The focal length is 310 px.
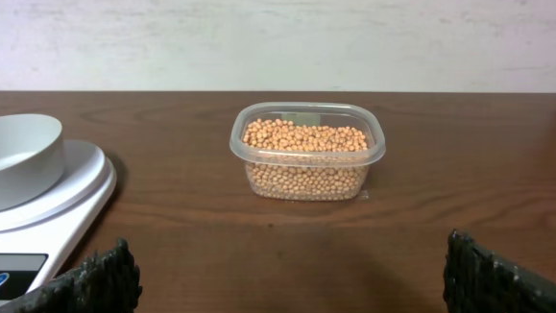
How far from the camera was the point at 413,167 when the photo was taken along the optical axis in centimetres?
40.1

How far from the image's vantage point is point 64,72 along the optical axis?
588mm

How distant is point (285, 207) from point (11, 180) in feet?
0.812

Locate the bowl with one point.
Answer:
(18, 161)

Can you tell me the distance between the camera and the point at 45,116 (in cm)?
33.2

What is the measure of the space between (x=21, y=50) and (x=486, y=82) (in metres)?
0.869

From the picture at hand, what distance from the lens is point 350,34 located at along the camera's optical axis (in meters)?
0.550

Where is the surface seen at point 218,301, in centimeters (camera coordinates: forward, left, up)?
(24.9, 4.8, -11.7)

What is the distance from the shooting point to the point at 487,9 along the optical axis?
526 mm

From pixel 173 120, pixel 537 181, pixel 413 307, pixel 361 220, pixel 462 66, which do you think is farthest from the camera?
pixel 462 66

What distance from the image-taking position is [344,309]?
9.54 inches

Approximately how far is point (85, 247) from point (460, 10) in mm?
643

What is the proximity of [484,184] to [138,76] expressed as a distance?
589 mm

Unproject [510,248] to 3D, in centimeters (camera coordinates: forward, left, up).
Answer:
(29.1, -22.3, -8.8)

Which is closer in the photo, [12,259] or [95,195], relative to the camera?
[12,259]

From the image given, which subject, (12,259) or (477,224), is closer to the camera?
(12,259)

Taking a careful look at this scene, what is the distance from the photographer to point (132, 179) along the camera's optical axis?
1.252 feet

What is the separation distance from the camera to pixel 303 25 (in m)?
0.542
